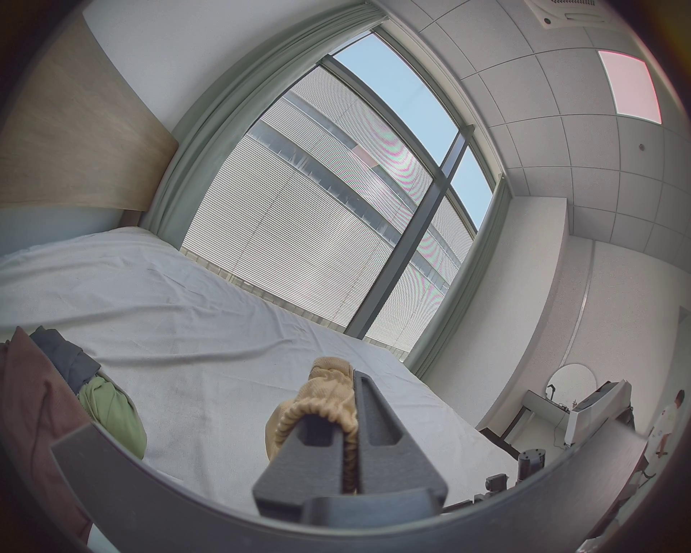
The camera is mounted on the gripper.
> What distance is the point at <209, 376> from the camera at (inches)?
12.8in.
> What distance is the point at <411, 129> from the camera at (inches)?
53.7in.
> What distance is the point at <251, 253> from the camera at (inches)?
41.9in.
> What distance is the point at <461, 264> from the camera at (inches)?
69.5in.
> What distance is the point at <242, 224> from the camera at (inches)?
39.4in.
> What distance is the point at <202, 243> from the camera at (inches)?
35.7in.
